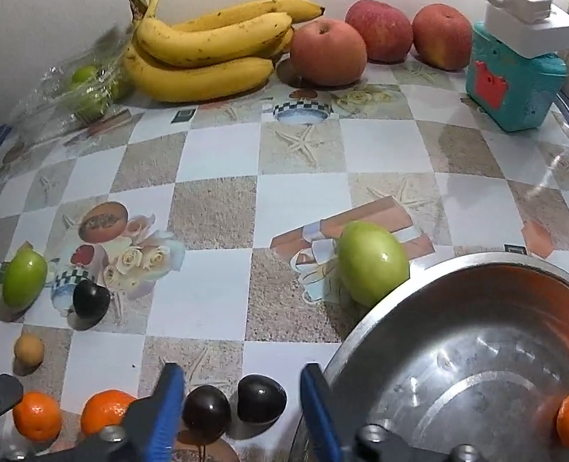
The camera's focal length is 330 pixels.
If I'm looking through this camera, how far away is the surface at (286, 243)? It's roughly 21.5 cm from the lens.
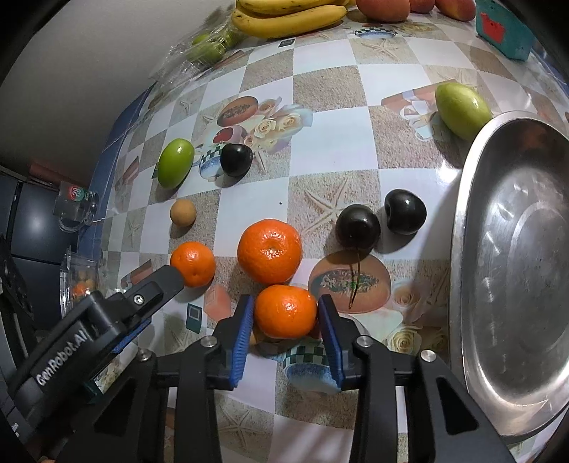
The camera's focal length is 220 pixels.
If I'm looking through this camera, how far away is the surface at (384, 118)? It's roughly 13.7 cm from the lens.
